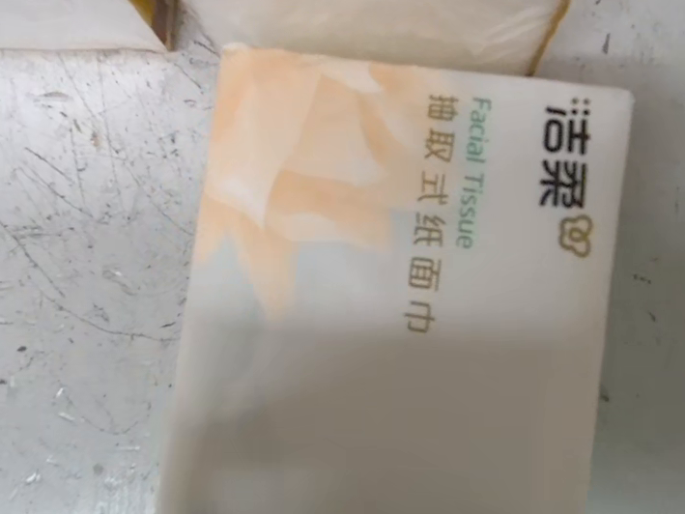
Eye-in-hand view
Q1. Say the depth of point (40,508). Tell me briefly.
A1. The depth is 18.6 centimetres.

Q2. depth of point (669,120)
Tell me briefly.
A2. Point (669,120) sits about 19.4 centimetres away.

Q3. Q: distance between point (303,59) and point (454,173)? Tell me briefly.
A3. I get 4.1 centimetres.

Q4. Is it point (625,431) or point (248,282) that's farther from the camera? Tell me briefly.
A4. Point (625,431), by depth.

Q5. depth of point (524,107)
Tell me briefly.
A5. Maybe 14.2 centimetres.

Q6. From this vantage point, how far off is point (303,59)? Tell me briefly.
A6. That's 14.4 centimetres.

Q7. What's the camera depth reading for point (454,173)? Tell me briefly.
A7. About 13.9 centimetres.

